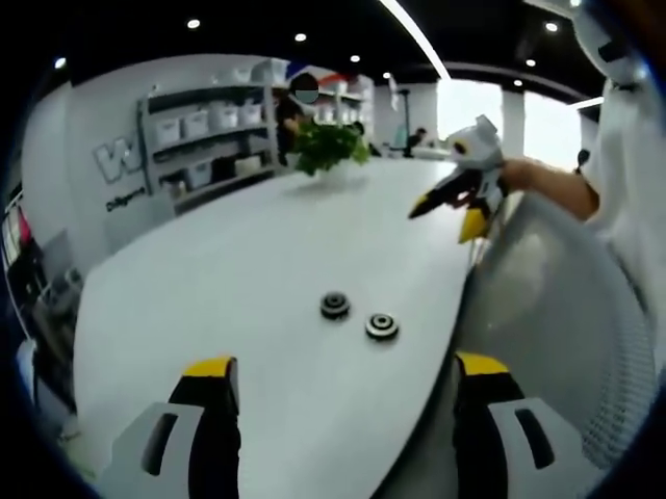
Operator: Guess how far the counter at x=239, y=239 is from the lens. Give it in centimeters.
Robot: 56.1
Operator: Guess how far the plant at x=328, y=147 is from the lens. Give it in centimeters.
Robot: 82.4
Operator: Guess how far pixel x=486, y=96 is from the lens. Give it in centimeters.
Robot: 284.3
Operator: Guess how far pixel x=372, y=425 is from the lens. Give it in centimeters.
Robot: 17.1
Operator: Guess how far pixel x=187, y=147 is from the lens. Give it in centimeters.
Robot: 182.2
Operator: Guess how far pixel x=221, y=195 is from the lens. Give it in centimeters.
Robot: 237.8
